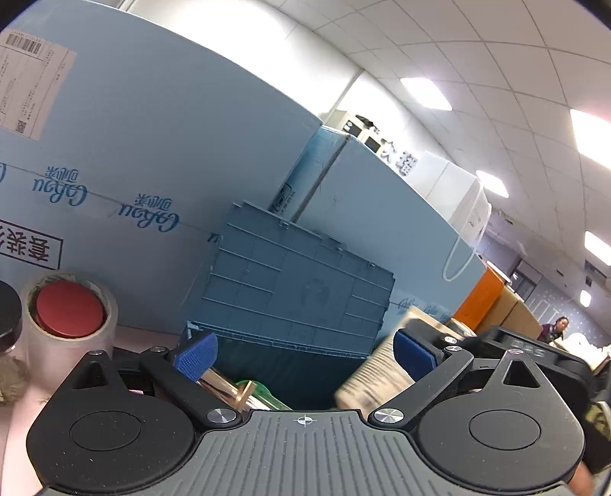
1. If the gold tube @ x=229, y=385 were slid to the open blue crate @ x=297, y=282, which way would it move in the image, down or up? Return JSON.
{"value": "up"}
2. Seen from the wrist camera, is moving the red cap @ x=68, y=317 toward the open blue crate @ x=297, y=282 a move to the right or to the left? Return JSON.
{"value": "right"}
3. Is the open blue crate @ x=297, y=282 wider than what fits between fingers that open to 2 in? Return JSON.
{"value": true}
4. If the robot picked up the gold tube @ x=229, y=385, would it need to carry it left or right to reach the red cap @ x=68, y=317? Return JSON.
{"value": "left"}
